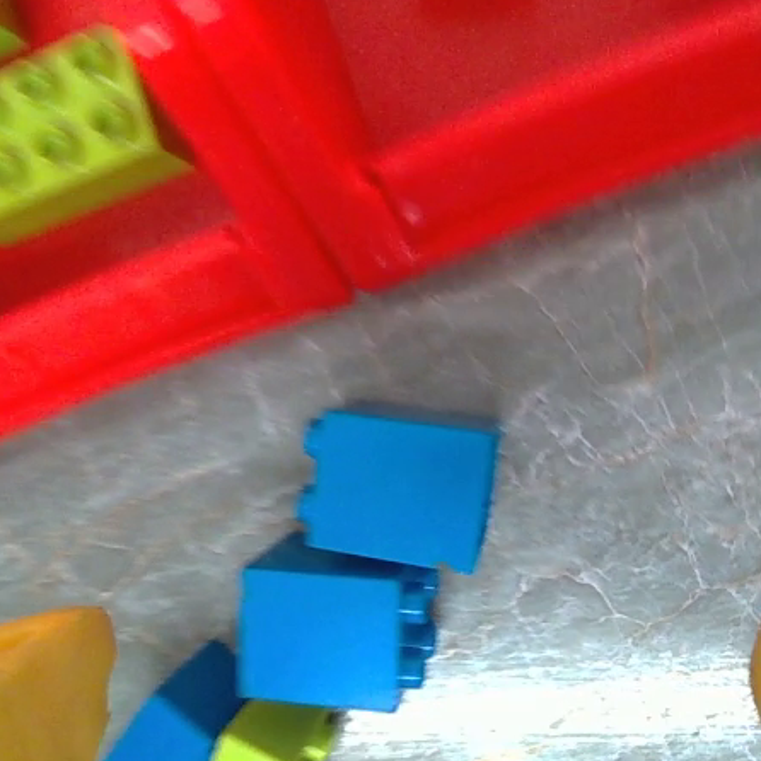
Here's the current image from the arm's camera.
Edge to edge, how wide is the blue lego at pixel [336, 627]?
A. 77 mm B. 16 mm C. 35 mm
C. 35 mm
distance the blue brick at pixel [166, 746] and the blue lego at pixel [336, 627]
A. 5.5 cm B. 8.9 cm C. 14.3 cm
A. 5.5 cm
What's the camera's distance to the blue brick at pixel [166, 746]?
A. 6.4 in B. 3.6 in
A. 6.4 in
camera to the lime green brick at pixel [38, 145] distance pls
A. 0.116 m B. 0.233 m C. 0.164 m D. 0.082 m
C. 0.164 m
